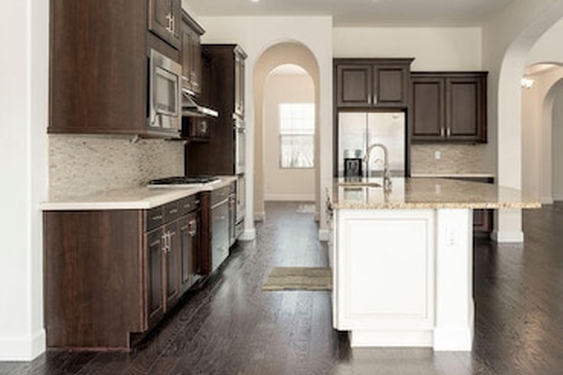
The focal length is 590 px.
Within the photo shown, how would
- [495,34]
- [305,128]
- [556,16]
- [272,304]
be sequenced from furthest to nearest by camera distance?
[305,128]
[495,34]
[556,16]
[272,304]

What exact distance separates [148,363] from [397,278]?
147 cm

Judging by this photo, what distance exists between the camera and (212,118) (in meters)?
6.80

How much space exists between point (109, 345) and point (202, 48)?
403cm

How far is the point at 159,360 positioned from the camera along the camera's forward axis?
134 inches

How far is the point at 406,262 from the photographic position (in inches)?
135

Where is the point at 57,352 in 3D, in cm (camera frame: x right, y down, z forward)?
(-127, 94, 357)

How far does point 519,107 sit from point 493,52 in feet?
2.69

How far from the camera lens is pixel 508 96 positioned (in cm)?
735

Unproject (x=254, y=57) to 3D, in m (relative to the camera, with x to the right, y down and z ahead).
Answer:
(-0.35, -1.72, 7.71)

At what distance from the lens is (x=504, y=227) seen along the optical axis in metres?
7.24

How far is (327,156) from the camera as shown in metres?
7.68

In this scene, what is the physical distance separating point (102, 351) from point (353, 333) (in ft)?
4.80

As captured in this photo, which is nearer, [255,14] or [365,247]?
[365,247]

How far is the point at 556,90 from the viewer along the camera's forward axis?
483 inches

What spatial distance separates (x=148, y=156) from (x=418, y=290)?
3.01 m

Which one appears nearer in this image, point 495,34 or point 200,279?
point 200,279

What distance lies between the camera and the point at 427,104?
7.98m

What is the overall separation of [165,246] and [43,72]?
1.30m

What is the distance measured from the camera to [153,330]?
13.0 feet

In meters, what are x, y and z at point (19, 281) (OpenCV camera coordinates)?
(-1.43, 0.51, 3.42)

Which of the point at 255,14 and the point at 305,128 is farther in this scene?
the point at 305,128

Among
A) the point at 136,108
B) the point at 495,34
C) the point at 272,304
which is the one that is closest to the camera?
the point at 136,108
